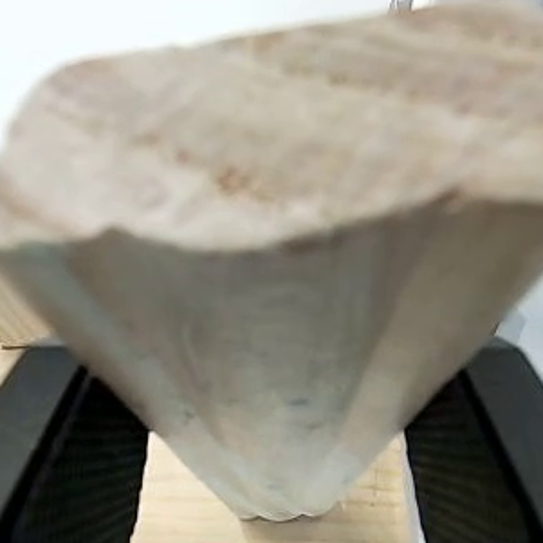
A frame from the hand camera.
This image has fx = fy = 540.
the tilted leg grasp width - 55 mm
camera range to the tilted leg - 41 mm
